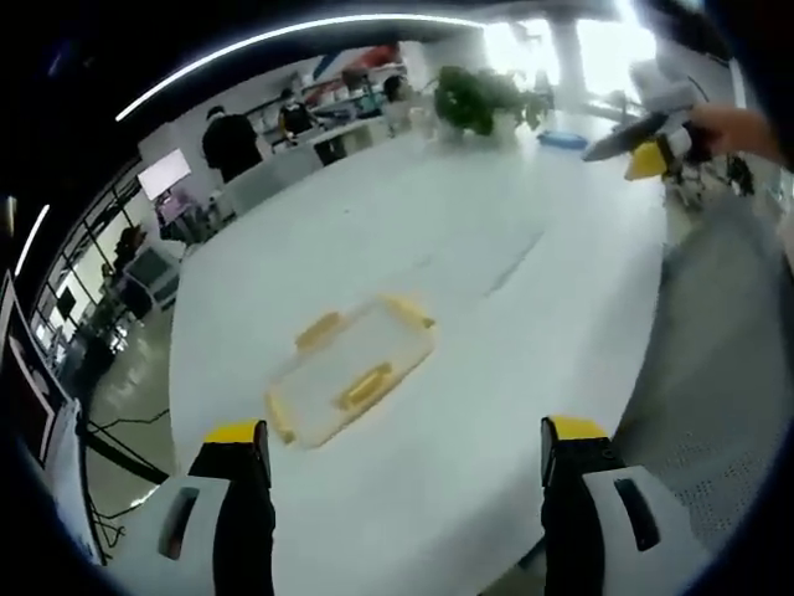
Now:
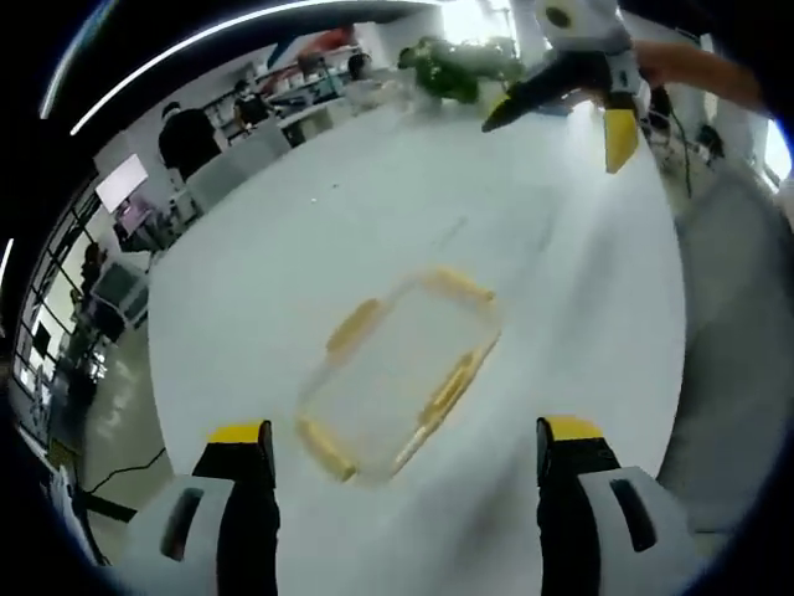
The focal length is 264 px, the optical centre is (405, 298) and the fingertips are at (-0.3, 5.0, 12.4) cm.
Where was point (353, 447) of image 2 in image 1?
[297, 420]
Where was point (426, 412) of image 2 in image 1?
[342, 399]
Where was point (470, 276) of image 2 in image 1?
[422, 304]
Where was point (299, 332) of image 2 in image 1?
[285, 330]
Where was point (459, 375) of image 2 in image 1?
[375, 378]
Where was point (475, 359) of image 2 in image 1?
[398, 369]
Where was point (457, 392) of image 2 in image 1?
[378, 391]
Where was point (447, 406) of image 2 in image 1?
[368, 400]
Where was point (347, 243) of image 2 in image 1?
[341, 263]
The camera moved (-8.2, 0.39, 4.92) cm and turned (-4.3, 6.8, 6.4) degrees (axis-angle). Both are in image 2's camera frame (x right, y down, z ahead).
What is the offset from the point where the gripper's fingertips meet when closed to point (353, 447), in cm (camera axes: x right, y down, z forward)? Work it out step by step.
Same point in image 1: (297, 420)
Lens distortion: too large to triangulate
Estimated depth ≈ 17.8 cm
Right of the camera ≈ -4.0 cm
Down from the camera ≈ 11.5 cm
From the fingertips = (right, down, depth) − fingertips = (-4.0, 11.5, 17.8) − (-0.3, 5.0, 12.4) = (-3.7, 6.5, 5.4) cm
Is that point where the fingertips would close? no
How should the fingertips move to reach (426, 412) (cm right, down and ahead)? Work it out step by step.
Same point in image 1: (342, 399)
Lens distortion: small
Without the rotation = (342, 399) rotated by (4.3, -6.8, -6.4) degrees = (321, 388)
Shift in x = 321 − 426 = -105 px
Pixels from centre = 321 − 405 = -84 px
Depth = (focal length × move right − pixels from centre × move ahead) ÷ shift = (264 × (-8.2) − (-84) × 4.92) ÷ (-105) = (-2164.8 − (-413.28)) ÷ (-105) = -1751.52 ÷ (-105) = 16.7 cm
Right of the camera ≈ 1.4 cm
Down from the camera ≈ 7.8 cm
From the fingertips = (right, down, depth) − fingertips = (1.4, 7.8, 16.7) − (-0.3, 5.0, 12.4) = (1.7, 2.8, 4.3) cm
Is that point where the fingertips would close? no
